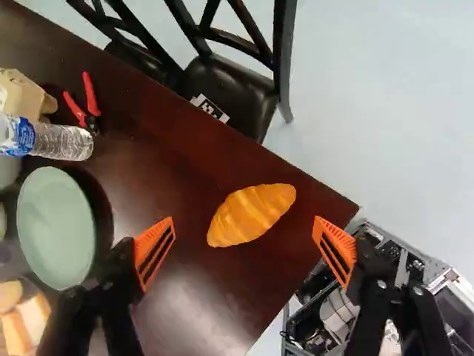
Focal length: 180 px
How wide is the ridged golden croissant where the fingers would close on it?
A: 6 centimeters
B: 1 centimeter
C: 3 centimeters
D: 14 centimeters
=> A
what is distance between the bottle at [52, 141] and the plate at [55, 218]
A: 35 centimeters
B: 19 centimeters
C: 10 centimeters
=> B
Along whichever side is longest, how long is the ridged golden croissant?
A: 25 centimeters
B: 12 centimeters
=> B
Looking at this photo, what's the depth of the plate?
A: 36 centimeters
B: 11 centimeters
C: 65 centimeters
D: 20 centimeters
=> A
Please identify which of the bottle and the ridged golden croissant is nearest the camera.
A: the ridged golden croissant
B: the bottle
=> A
